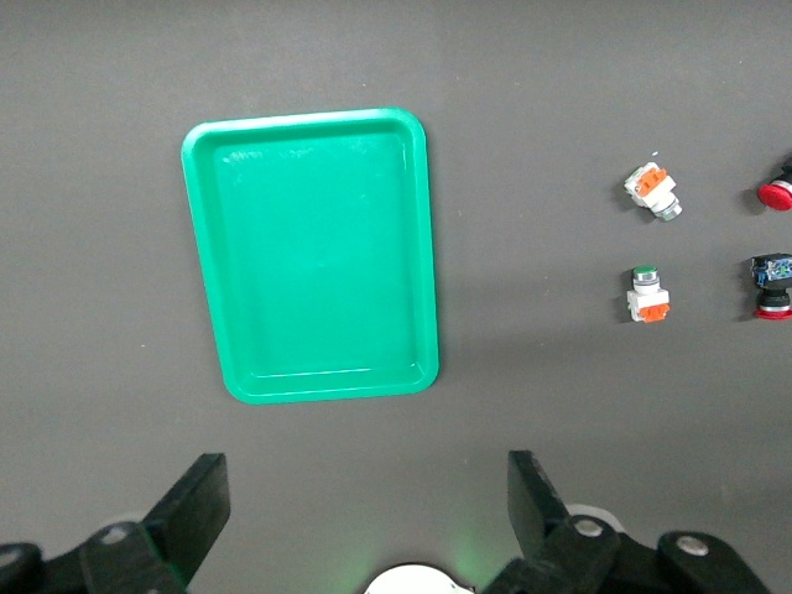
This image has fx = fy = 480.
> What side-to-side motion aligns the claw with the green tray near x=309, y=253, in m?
0.097 m to the left
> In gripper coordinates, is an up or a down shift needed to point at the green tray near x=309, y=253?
Up
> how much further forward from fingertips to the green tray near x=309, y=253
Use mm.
Around 417 mm
